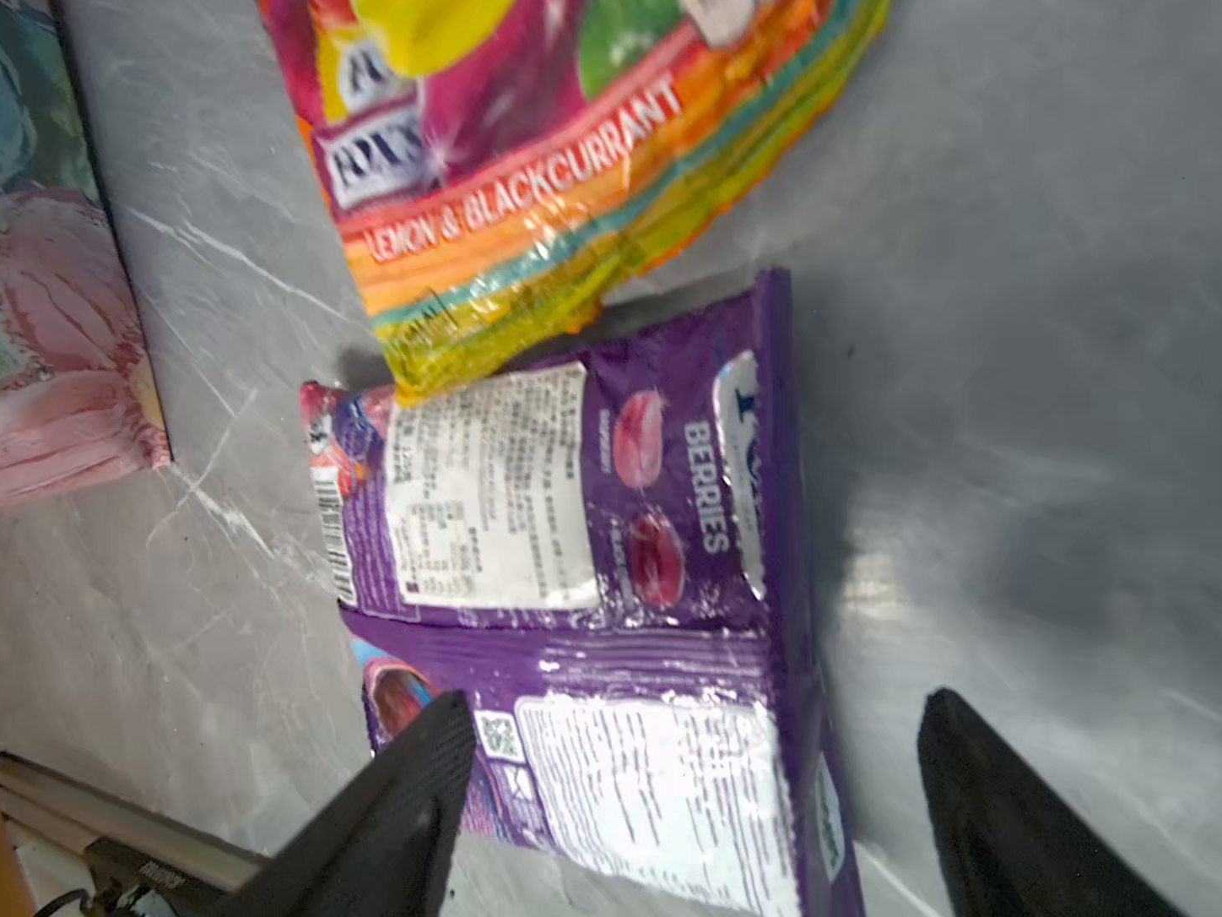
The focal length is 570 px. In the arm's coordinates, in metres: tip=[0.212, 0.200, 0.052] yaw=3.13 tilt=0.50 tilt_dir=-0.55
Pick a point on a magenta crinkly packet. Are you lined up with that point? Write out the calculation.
Magenta crinkly packet: at (564, 518)
Where the gripper would land: (729, 674)
Offset right in the picture ~ -0.037 m
Offset up in the picture ~ 0.023 m
Picture right, in the arm's axes = (cos(yaw), sin(yaw)) = (cos(3.13), sin(3.13)) = (-1.000, 0.012)
Picture up, in the arm's axes = (-sin(yaw), cos(yaw)) = (-0.012, -1.000)
Move = offset right * picture right + offset up * picture up = -0.037 * (-1.000, 0.012) + 0.023 * (-0.012, -1.000) = (0.037, -0.023) m
Target = tip + move = (0.212, 0.200) + (0.037, -0.023) = (0.249, 0.177) m
Distance to move = sqrt(0.037**2 + (-0.023)**2) = 0.044 m
Lined up (within 0.02 m)? 0.044 >= 0.02, so no
